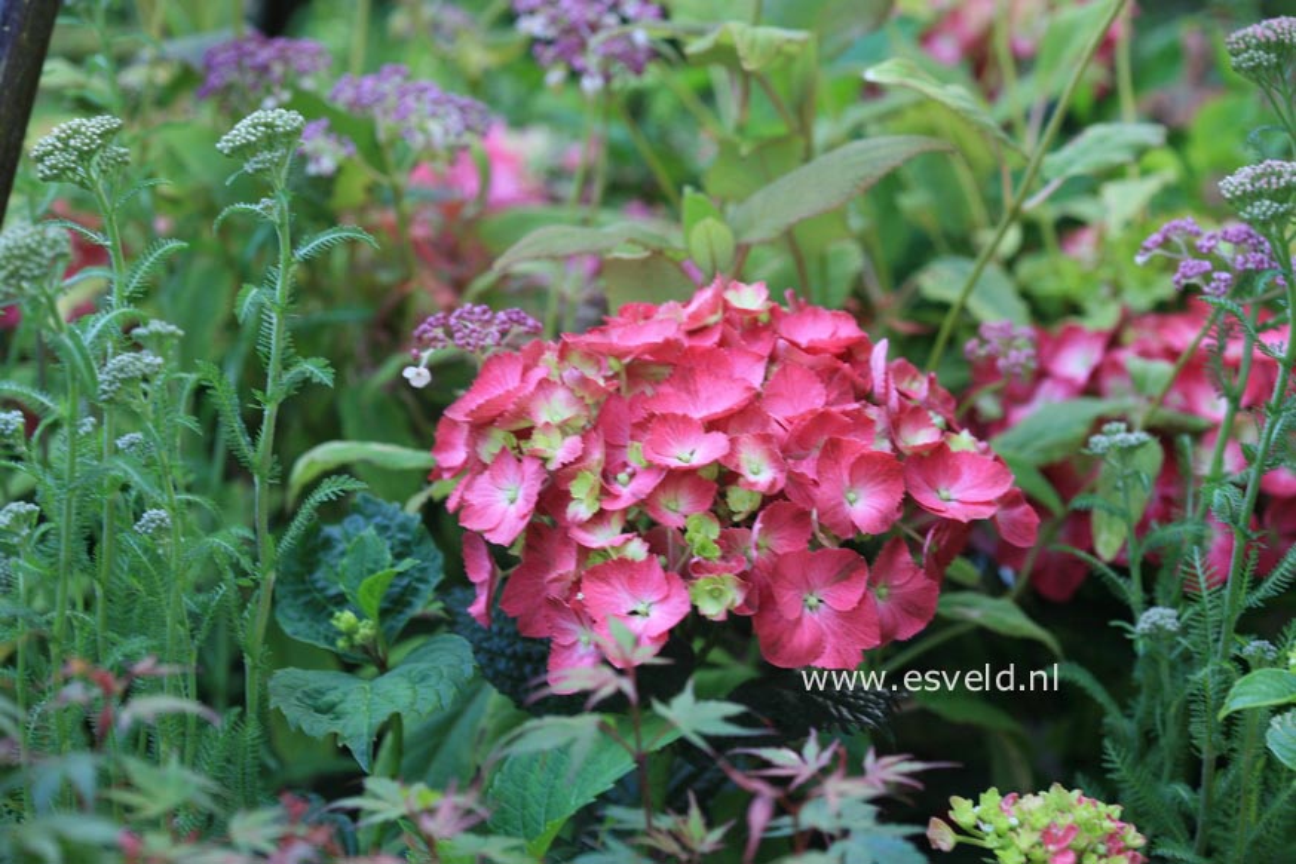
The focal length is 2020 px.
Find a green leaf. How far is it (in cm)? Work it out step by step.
Location: (824, 184)
Edge pixels: (732, 227), (934, 138)
Size in the image = sqrt((934 - 732)**2 + (227 - 138)**2) = 221 px
Actual size ~ 8.4 cm
Depth = focal length * actual size / size in the image = 2020 * 8.4 / 221 = 76.8 cm
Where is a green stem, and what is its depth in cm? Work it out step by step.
Location: (267, 457)
Edge pixels: (254, 725), (281, 181)
Size in the image = sqrt((281 - 254)**2 + (725 - 181)**2) = 545 px
Actual size ~ 16.9 cm
Depth = focal length * actual size / size in the image = 2020 * 16.9 / 545 = 62.6 cm
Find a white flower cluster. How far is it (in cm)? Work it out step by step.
Location: (80, 152)
Edge pixels: (36, 164), (120, 129)
Size in the image = sqrt((120 - 36)**2 + (164 - 129)**2) = 91 px
Actual size ~ 2.8 cm
Depth = focal length * actual size / size in the image = 2020 * 2.8 / 91 = 62.2 cm
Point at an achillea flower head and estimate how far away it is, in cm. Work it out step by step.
Location: (413, 109)
Edge pixels: (334, 85), (484, 132)
Size in the image = sqrt((484 - 334)**2 + (132 - 85)**2) = 157 px
Actual size ~ 6.7 cm
Depth = focal length * actual size / size in the image = 2020 * 6.7 / 157 = 86.2 cm
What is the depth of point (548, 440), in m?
0.66
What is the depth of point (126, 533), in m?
0.63
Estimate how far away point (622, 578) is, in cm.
63.3
